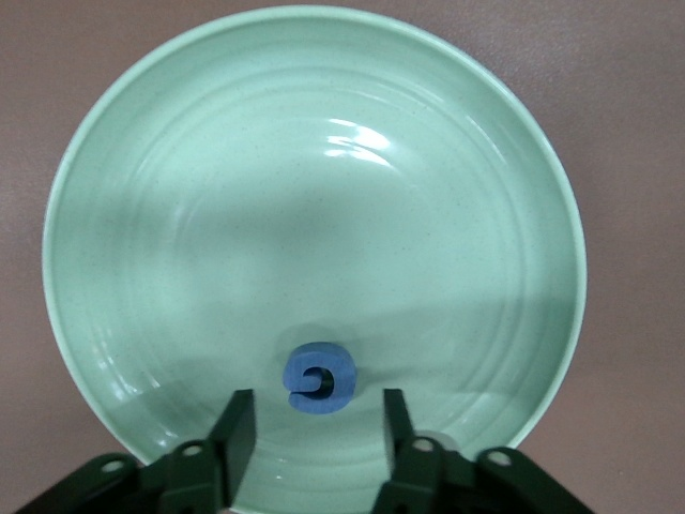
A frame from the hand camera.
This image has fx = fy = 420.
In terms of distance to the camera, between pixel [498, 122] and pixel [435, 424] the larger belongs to pixel [435, 424].
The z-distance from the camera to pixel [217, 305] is 176 mm.
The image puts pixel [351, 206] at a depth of 164 mm.
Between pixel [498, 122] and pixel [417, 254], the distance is 57 mm.
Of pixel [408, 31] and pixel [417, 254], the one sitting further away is pixel [417, 254].
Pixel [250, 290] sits 175 mm from the camera.
